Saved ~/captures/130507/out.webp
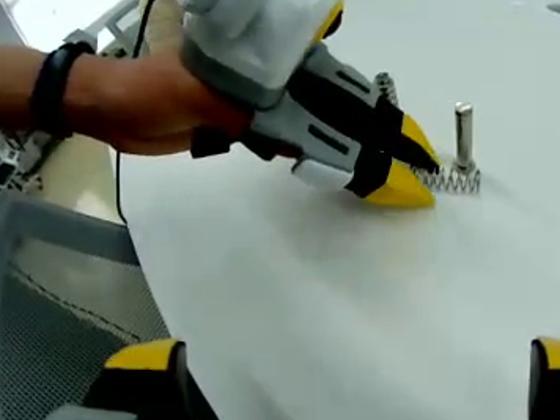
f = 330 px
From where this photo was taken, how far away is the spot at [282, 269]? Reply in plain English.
The camera sees the spot at [282, 269] at a depth of 0.23 m.
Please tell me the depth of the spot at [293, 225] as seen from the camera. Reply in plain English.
The camera is separated from the spot at [293, 225] by 0.25 m.
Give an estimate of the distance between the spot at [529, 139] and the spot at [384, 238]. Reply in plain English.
Between the spot at [529, 139] and the spot at [384, 238], the distance is 0.14 m.
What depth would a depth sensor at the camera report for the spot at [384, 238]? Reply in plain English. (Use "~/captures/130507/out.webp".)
The spot at [384, 238] has a depth from the camera of 0.21 m.
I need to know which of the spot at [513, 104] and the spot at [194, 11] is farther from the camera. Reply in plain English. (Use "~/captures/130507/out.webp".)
Comparing how far the spot at [513, 104] and the spot at [194, 11] are from the camera, the farther is the spot at [513, 104].
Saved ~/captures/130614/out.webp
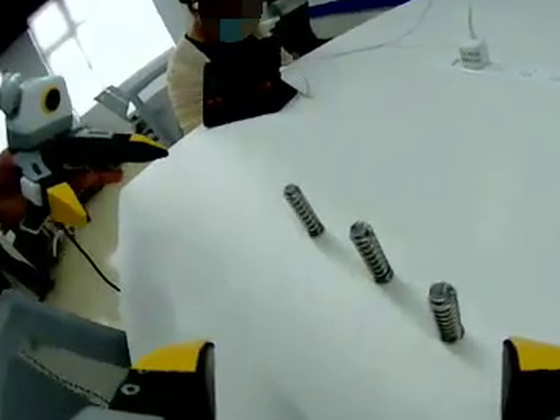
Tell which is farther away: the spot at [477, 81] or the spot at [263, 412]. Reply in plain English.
Looking at the spot at [477, 81] and the spot at [263, 412], the one further back is the spot at [477, 81].
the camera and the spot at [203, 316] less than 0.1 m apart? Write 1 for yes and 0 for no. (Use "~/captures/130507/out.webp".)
0
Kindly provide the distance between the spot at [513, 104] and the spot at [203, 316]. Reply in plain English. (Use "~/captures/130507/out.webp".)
From the spot at [513, 104] to the spot at [203, 316] it is 0.31 m.
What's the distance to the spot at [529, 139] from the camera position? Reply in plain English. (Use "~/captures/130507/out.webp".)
Seen from the camera, the spot at [529, 139] lies at a depth of 0.20 m.
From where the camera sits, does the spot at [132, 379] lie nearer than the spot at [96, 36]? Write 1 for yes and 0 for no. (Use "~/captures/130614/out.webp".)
1
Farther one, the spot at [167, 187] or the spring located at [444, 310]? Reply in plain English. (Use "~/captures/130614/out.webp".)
Looking at the spot at [167, 187] and the spring located at [444, 310], the one further back is the spot at [167, 187].
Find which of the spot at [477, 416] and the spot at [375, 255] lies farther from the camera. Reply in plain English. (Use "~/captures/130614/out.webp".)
Between the spot at [477, 416] and the spot at [375, 255], the greater distance from the camera belongs to the spot at [375, 255].
